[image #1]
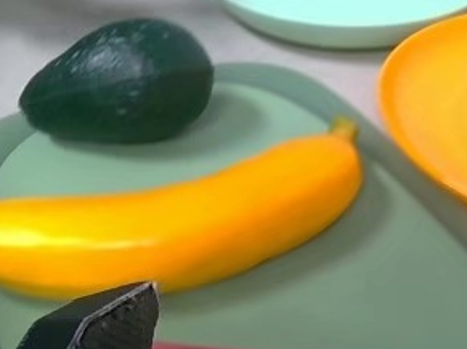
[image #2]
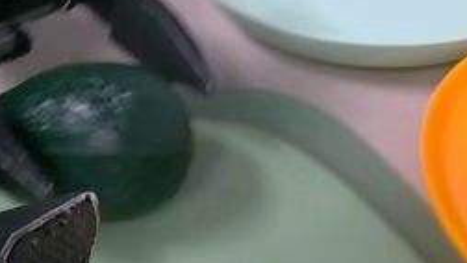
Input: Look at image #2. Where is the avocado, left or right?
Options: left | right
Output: left
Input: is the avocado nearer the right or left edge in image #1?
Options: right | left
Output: left
